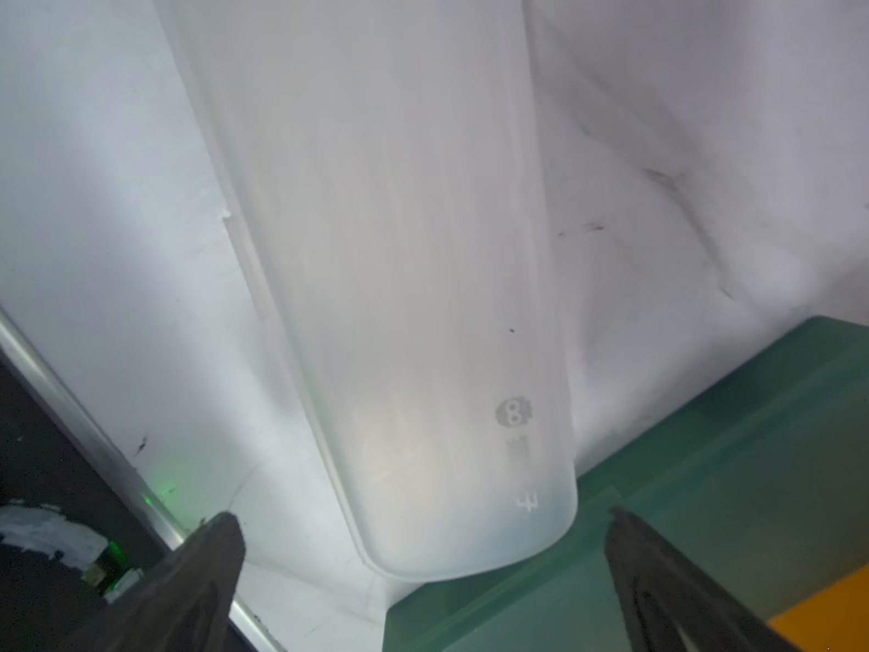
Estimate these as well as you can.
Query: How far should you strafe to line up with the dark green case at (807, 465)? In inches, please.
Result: 4.3 inches right
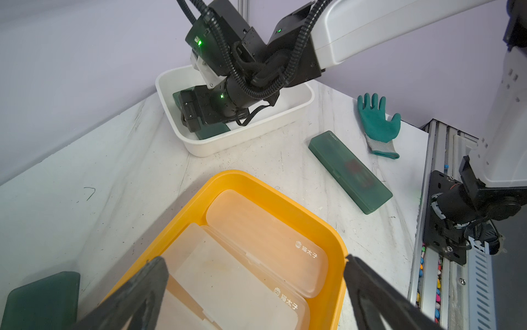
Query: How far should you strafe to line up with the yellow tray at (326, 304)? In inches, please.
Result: 3.6 inches right
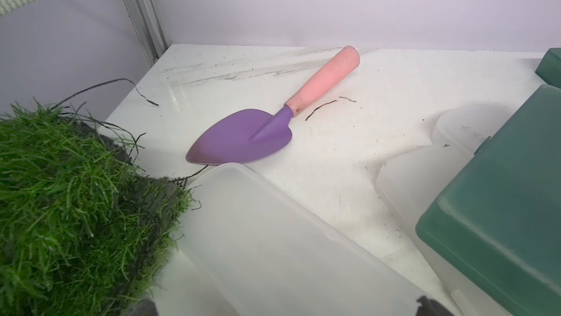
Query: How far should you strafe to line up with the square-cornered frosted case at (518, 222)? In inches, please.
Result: 4.7 inches right
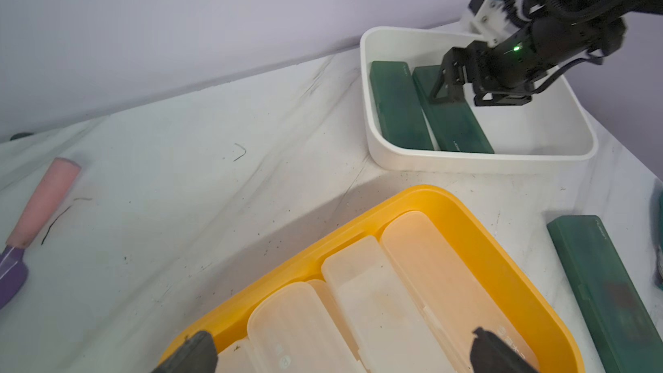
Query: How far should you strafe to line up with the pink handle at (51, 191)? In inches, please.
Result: 13.7 inches left
